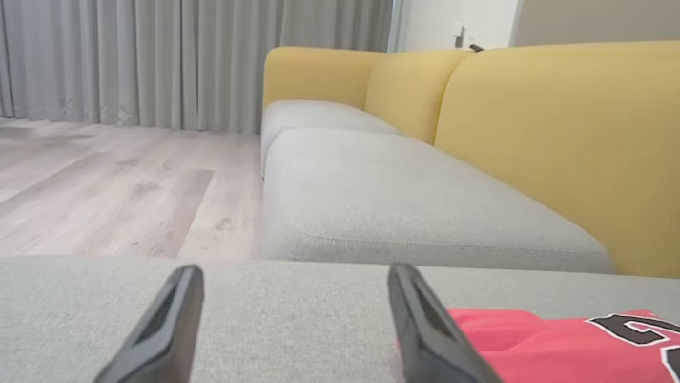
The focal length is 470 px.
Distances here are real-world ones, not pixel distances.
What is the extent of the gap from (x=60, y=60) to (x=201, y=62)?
106.5 cm

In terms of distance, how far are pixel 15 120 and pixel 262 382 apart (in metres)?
3.937

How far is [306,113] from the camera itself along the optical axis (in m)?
2.152

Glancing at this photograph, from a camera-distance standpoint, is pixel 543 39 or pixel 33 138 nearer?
pixel 543 39

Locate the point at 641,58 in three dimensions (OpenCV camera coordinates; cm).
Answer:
(54.1, -23.7, 90.8)

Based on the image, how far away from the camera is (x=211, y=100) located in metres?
3.678

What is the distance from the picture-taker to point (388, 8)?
3732 mm

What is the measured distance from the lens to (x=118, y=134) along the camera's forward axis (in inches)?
124.07

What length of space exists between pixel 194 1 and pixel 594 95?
3.206 m

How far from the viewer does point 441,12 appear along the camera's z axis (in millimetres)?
2710

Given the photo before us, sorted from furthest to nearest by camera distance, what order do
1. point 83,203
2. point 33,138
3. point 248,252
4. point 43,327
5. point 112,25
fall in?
point 112,25
point 33,138
point 83,203
point 248,252
point 43,327

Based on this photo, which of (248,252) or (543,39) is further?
(543,39)

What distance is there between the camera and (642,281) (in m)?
0.547

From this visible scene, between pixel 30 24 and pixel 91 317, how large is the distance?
3.888 meters

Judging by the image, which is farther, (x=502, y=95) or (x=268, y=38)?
(x=268, y=38)

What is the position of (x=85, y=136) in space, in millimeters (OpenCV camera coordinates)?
(-1718, -381, 3028)

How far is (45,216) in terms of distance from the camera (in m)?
1.536

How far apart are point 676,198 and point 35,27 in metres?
3.979

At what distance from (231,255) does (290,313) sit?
108.5cm

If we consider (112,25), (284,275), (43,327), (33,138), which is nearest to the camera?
(43,327)

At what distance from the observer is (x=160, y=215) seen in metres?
1.673

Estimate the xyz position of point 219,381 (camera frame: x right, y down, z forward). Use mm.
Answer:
(-75, 119, 275)

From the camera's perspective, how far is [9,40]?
10.869ft
